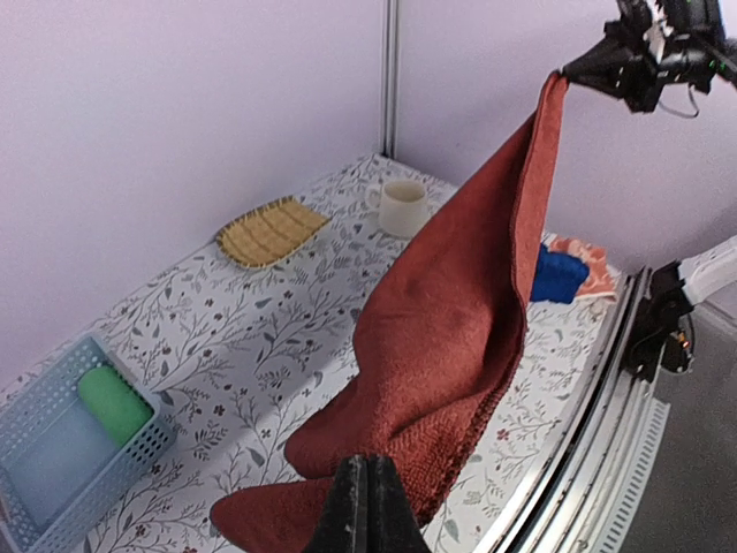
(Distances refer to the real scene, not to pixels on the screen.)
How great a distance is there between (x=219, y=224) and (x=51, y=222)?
1.133ft

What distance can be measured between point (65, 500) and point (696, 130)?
1.185 m

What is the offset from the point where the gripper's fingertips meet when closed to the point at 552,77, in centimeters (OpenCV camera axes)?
(19.9, -25.8, 25.9)

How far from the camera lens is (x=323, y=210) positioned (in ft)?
2.750

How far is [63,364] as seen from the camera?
0.460m

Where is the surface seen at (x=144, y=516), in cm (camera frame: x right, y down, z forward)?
(-28.4, 31.6, 38.3)

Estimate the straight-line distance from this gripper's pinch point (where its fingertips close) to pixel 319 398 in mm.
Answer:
456

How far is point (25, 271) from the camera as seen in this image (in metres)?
0.467

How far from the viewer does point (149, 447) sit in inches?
16.47

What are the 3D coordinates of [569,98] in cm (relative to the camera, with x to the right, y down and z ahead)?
(40.8, -34.4, 66.0)

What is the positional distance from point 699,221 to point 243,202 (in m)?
0.946

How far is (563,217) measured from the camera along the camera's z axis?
0.815 meters

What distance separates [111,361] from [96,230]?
0.756ft

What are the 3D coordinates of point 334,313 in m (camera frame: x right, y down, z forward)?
(-0.050, 0.070, 0.637)

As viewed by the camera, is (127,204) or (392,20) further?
(392,20)

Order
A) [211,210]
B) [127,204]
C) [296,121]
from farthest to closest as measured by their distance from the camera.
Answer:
[296,121], [211,210], [127,204]

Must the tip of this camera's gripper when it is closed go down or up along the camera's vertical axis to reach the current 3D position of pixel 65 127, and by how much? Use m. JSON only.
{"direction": "up", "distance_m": 0.262}

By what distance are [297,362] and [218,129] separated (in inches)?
17.19

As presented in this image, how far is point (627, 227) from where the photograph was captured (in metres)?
0.713

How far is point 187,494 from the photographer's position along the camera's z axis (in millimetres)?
413

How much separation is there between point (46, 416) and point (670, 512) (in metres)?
0.940

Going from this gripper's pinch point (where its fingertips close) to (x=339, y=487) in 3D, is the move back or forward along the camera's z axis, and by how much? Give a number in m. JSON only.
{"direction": "back", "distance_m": 0.018}

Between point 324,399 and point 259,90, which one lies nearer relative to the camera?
point 324,399

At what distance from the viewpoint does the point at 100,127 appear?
18.87 inches

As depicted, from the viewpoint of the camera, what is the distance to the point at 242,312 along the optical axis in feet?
2.083

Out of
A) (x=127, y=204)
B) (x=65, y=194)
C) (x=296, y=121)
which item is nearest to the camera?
(x=65, y=194)

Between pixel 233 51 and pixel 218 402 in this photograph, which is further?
pixel 233 51
